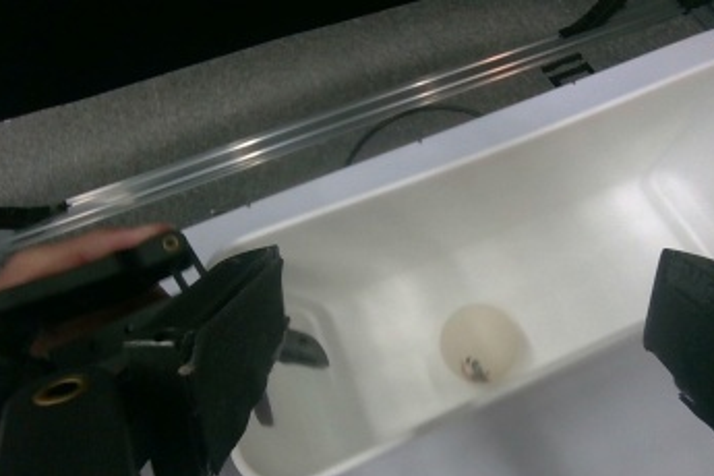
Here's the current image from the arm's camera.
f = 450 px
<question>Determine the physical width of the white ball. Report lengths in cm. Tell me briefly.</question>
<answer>Around 4.5 centimetres, I'd say.</answer>
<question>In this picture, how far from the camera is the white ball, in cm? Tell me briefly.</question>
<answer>It's roughly 25.5 centimetres from the lens.</answer>
